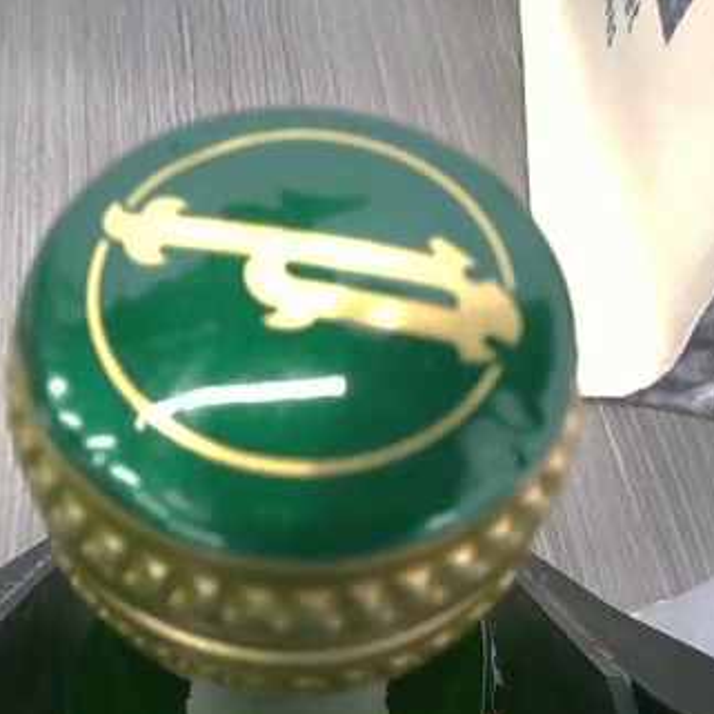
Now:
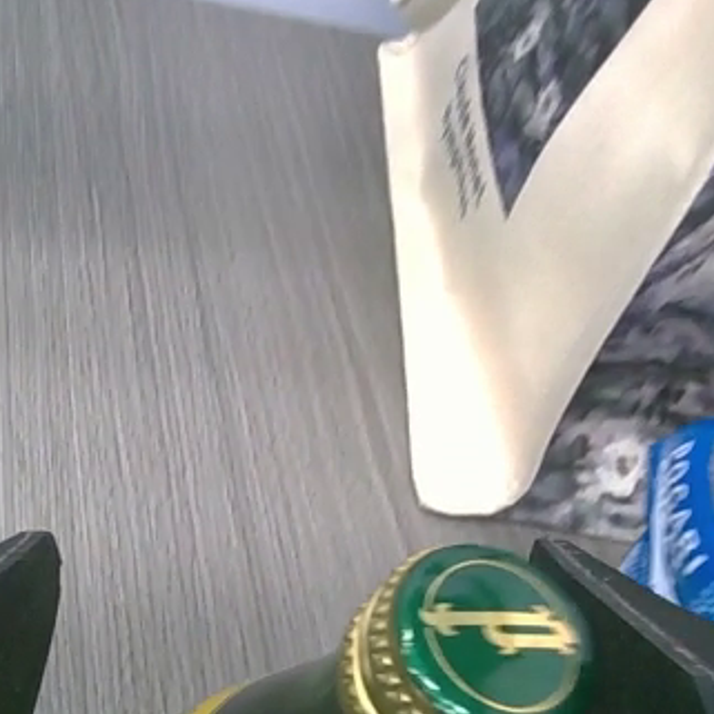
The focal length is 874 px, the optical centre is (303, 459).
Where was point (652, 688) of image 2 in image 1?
on the gripper
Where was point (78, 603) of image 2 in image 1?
hidden
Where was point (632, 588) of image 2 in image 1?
on the gripper
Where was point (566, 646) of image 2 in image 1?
moved
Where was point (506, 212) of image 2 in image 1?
[666, 36]
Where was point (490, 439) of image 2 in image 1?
[627, 310]
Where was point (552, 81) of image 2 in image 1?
out of view
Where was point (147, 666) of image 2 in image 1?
hidden
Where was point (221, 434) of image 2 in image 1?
hidden
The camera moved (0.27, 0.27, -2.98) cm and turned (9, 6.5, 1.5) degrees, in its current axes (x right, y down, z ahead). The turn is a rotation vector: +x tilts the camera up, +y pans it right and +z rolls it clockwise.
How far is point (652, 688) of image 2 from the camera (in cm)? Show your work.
In image 1: it moves with the camera, so can't triangulate
Estimated depth ≈ 9.8 cm
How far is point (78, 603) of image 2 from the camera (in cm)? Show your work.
In image 1: hidden, so can't triangulate
Estimated depth ≈ 28.3 cm
